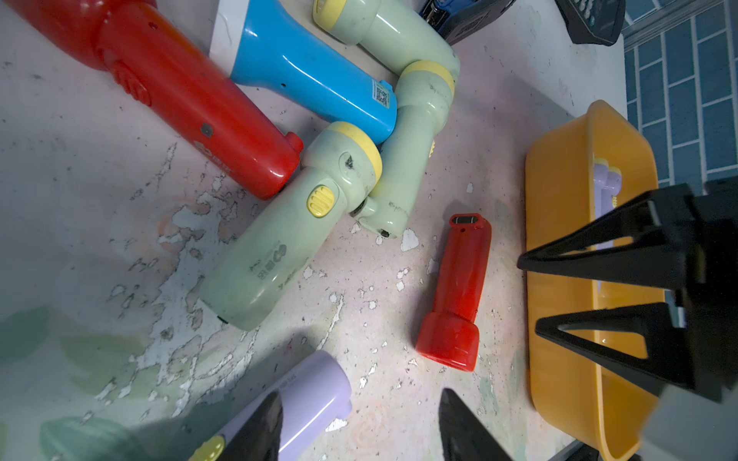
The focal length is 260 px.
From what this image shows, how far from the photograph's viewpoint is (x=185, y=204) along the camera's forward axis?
5.60 inches

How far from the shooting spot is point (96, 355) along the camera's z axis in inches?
4.77

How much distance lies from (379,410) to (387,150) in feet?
0.60

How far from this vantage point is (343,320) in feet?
0.61

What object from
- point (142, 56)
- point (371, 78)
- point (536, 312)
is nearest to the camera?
point (142, 56)

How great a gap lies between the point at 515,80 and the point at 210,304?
40.0 centimetres

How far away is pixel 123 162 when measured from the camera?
130 mm

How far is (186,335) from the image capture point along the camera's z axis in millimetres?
139

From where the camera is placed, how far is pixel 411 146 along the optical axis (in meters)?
0.18

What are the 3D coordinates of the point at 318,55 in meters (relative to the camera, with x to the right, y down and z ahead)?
(-0.024, -0.103, 0.149)

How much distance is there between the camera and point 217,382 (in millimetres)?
145

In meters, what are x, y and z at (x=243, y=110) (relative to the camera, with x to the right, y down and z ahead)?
(-0.057, -0.063, 0.127)

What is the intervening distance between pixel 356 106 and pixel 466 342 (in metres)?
0.17

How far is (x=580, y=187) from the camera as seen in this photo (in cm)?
25.3

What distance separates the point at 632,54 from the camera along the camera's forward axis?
586 millimetres

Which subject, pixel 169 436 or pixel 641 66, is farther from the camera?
pixel 641 66

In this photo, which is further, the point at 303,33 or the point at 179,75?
the point at 303,33

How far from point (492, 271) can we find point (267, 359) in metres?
0.24

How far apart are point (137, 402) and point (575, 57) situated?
2.142 feet

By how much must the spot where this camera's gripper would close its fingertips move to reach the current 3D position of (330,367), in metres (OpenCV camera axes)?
(-0.017, 0.016, 0.055)

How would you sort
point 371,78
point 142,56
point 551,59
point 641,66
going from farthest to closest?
point 641,66 → point 551,59 → point 371,78 → point 142,56

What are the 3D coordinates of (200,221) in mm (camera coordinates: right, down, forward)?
(-90, -13, 145)

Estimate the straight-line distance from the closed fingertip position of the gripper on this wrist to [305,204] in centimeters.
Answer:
8.8

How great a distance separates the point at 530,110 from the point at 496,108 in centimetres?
7.8

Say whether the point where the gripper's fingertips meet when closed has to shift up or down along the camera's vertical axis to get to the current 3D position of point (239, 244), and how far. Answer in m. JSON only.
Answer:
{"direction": "up", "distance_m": 0.051}

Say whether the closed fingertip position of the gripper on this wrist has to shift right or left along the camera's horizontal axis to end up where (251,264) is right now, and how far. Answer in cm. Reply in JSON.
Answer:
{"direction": "left", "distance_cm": 5.2}

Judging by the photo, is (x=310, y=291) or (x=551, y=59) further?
(x=551, y=59)
